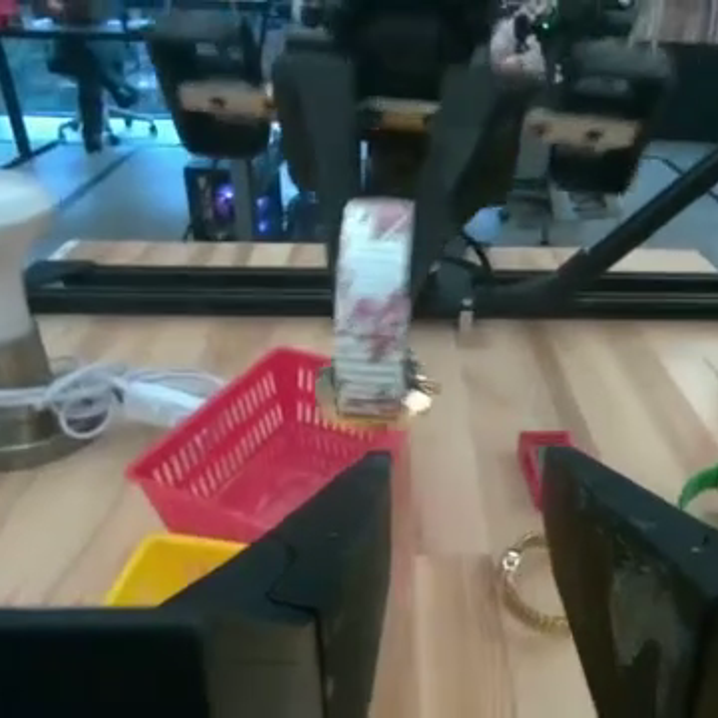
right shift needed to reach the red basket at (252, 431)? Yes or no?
No
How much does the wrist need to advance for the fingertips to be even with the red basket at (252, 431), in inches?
11.5 inches
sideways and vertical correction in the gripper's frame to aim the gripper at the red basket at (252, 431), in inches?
Left: 4.7 inches, down: 5.2 inches
